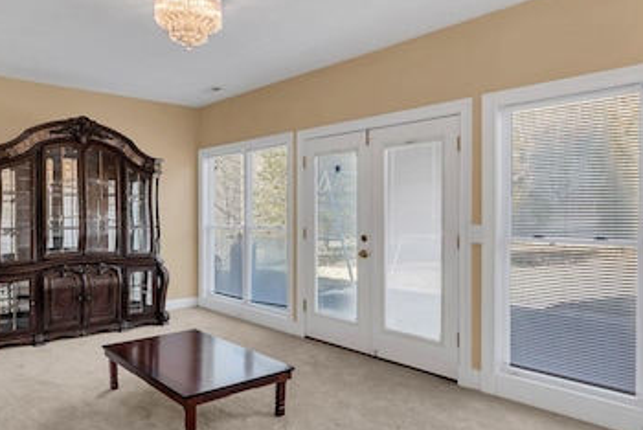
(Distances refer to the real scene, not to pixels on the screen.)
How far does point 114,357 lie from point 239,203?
9.63ft

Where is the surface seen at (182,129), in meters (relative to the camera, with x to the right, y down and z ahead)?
(-1.76, -1.07, 6.10)

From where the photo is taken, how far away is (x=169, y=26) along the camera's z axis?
289 centimetres

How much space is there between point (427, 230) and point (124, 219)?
298 centimetres

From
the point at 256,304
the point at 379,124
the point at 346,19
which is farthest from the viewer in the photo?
the point at 256,304

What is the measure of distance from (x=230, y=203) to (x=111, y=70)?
203 cm

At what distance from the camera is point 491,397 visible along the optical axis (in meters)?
3.62

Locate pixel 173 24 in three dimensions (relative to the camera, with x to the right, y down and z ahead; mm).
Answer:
(-886, -1122, 2879)

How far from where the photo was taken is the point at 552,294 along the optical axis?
351 cm

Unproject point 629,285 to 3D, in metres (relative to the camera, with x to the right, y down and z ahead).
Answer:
(1.73, 0.41, 3.23)

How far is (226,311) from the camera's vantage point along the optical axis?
5855mm

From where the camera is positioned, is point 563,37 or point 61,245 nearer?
point 563,37

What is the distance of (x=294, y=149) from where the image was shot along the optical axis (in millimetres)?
5054

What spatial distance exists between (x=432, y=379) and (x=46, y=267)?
345 centimetres

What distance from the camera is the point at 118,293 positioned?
4.82 m

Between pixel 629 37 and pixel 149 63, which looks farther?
pixel 149 63

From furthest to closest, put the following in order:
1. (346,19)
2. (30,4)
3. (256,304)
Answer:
(256,304) → (346,19) → (30,4)

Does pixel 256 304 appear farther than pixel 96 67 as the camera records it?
Yes

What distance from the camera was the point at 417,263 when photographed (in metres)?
4.16

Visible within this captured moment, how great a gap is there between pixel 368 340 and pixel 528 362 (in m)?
1.29

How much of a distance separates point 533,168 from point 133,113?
419 cm

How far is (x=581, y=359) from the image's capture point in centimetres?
340

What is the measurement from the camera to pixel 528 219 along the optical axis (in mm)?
3610
